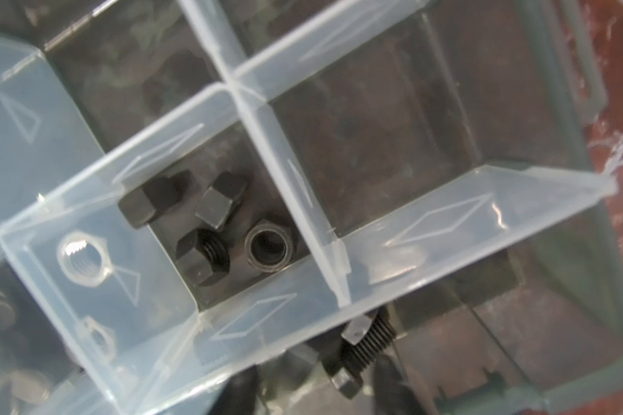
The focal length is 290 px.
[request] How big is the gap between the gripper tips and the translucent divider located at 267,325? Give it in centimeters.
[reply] approx. 2.0 centimeters
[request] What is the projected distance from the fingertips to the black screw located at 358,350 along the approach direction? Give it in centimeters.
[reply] approx. 2.3 centimeters
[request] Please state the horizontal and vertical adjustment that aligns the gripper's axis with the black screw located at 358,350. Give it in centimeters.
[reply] 1.9 centimeters right and 2.3 centimeters down
